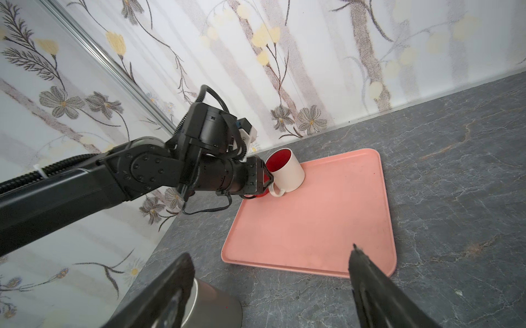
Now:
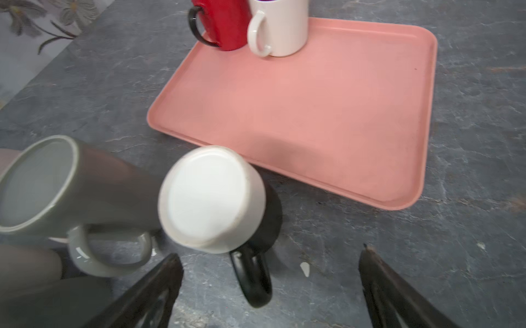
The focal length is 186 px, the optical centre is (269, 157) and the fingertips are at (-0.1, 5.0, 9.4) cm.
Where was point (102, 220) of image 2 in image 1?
out of view
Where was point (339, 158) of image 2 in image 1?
[341, 250]
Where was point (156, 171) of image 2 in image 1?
[230, 292]
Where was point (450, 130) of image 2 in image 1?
[409, 208]
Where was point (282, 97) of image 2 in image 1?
[297, 218]
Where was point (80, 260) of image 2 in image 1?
out of view
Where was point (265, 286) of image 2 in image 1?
out of view
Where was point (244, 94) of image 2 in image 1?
[274, 223]
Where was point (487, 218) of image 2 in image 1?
[455, 268]
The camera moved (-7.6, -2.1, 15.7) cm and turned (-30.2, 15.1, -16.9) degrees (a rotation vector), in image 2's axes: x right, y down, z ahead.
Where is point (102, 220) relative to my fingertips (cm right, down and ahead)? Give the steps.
Match in image 1: out of view, so can't triangulate
Depth by eye ~ 16.5 cm
Right of the camera ~ -15.0 cm
Down from the camera ~ 5.3 cm
Offset = (right, down, depth) - fingertips = (-15.0, 5.3, 16.5) - (-0.1, 5.0, 9.4) = (-14.9, 0.3, 7.1) cm
Would the fingertips close on that exact spot? no
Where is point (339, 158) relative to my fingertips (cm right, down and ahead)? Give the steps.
Match in image 1: (341, 250)
Lens distortion: small
With the camera's turn undone = (341, 250) rotated by (30.2, -15.1, 16.9) degrees = (272, 151)
Shift in x = 272 - 339 = -67 px
Pixels from centre = 272 - 269 = 3 px
Depth = (focal length * move right - pixels from centre * move ahead) / shift = (186 * (-7.6) - 3 * 15.7) / (-67) = (-1413.6 - 47.1) / (-67) = -1460.7 / (-67) = 21.8 cm
Right of the camera = (x - centre x) * depth / focal length = (339 - 269) * 21.8 / 186 = 8.2 cm
Down from the camera = (y - centre y) * depth / focal length = (158 - 157) * 21.8 / 186 = 0.1 cm
Offset = (right, down, depth) - fingertips = (8.2, 0.1, 21.8) - (-0.1, 5.0, 9.4) = (8.3, -4.9, 12.4) cm
Would the fingertips close on that exact spot? no
